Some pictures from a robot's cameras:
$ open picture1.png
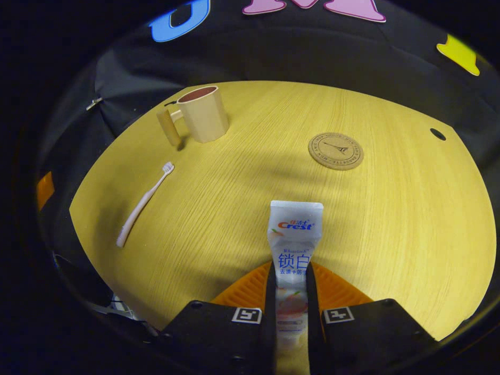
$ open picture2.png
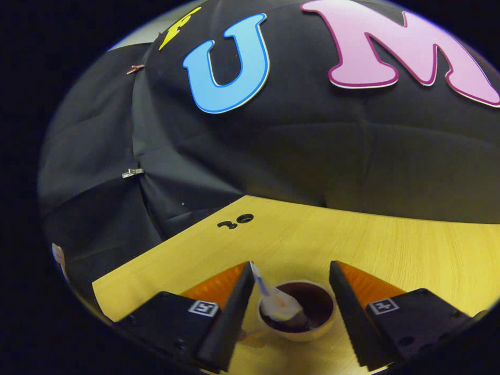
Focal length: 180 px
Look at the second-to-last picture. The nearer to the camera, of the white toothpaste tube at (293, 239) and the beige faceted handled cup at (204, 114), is the white toothpaste tube.
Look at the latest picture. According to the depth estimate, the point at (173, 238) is 443 millimeters from the camera.
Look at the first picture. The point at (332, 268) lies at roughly 145 millimeters from the camera.
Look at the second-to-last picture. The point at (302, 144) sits 261 millimeters from the camera.
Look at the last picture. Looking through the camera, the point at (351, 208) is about 369 millimeters away.
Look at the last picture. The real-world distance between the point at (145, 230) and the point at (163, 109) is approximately 662 millimeters.
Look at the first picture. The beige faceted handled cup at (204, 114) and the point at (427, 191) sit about 391 millimeters from each other.
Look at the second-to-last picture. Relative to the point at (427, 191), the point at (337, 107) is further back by 166 millimeters.
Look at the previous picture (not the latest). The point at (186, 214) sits 222 millimeters from the camera.
